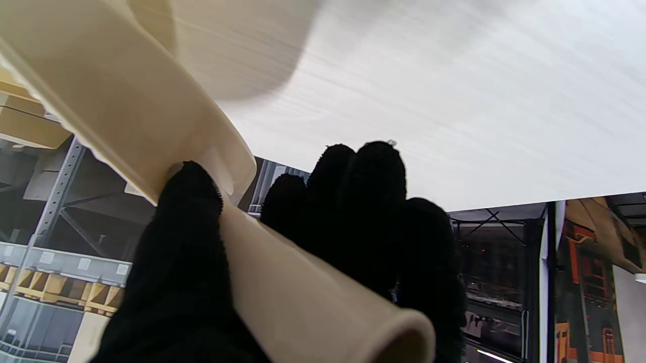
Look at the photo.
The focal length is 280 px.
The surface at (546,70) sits 167 millimetres from the camera.
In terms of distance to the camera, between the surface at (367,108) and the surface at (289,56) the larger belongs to the surface at (367,108).
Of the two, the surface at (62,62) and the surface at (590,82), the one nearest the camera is the surface at (62,62).
